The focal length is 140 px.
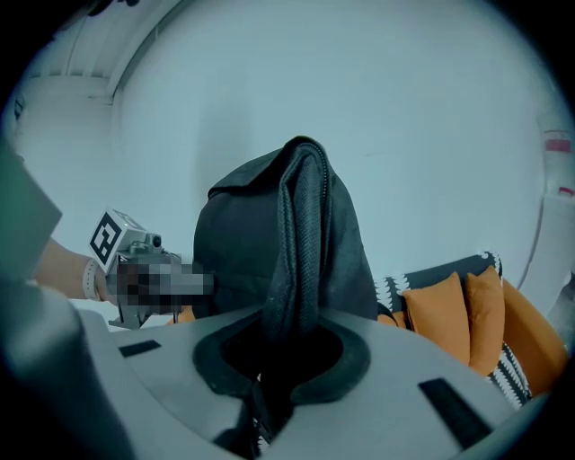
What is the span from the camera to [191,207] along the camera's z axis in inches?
20.74

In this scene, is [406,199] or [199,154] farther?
[199,154]

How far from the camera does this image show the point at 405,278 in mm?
338

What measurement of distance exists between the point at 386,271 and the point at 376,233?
14.3 cm

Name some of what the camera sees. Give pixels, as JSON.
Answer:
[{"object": "backpack", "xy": [301, 242]}]

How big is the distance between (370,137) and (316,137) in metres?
0.140

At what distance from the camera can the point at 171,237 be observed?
26.25 inches

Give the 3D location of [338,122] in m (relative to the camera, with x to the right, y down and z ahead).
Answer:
(0.131, -0.283, 0.283)

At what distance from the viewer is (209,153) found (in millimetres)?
416

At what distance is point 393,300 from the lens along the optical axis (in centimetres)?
32.1

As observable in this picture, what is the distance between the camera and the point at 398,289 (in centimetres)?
32.8

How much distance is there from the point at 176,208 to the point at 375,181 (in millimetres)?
831

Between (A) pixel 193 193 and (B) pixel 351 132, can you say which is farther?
(A) pixel 193 193

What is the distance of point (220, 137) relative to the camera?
38.4 centimetres

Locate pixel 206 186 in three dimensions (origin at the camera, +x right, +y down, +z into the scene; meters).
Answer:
(-0.315, -0.178, 0.467)

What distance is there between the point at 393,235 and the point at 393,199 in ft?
0.350

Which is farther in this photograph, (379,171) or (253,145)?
(253,145)

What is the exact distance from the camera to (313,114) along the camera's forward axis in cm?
29.2
